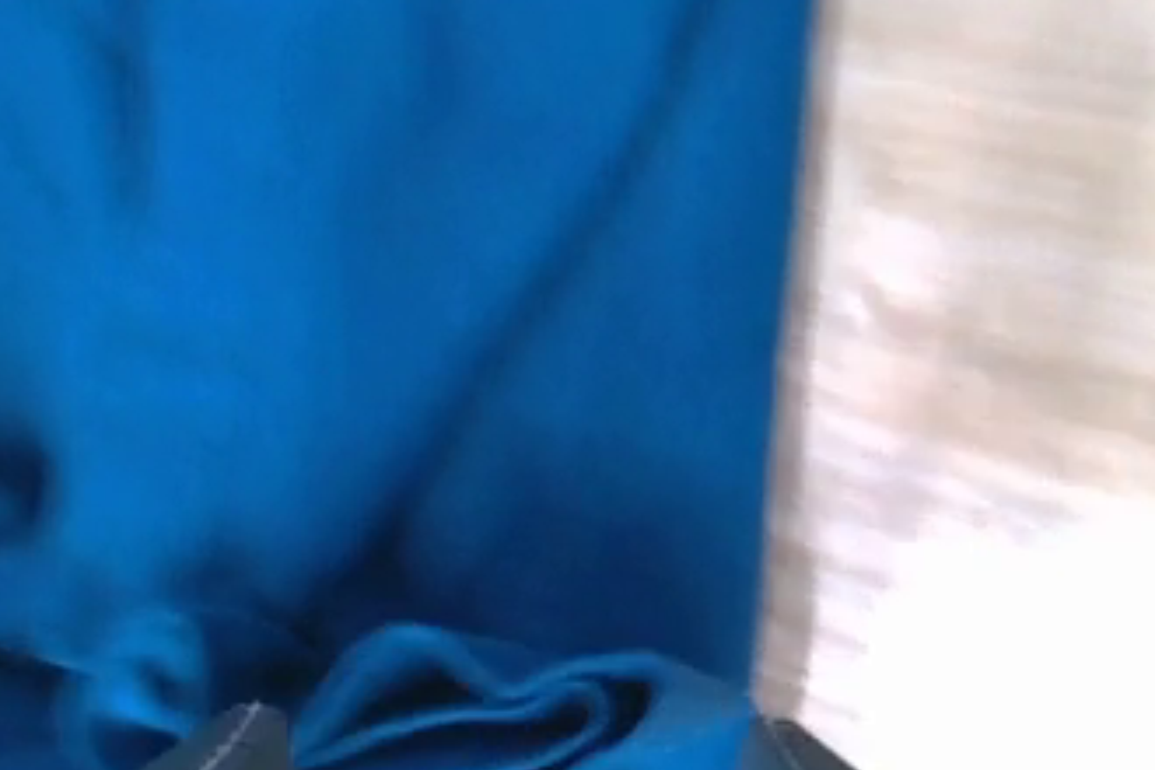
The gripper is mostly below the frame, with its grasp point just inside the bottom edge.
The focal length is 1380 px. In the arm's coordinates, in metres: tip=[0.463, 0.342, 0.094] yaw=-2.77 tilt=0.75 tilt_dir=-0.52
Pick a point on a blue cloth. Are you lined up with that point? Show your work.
Blue cloth: pixel (309, 99)
Where the gripper would land, going straight down: (647, 633)
Gap right in the picture: about -0.060 m
Gap up in the picture: about 0.066 m
Picture right, in the arm's axes = (cos(yaw), sin(yaw)) = (cos(-2.77), sin(-2.77)) = (-0.932, -0.363)
Picture up, in the arm's axes = (-sin(yaw), cos(yaw)) = (0.363, -0.932)
Move = gap right * picture right + gap up * picture up = -0.060 * (-0.932, -0.363) + 0.066 * (0.363, -0.932) = (0.080, -0.040) m
New position = tip + move = (0.463, 0.342) + (0.080, -0.040) = (0.543, 0.302) m
Distance to move = sqrt(0.080^2 + (-0.040)^2) = 0.089 m
Lined up (within 0.02 m)? 0.089 >= 0.02, so no
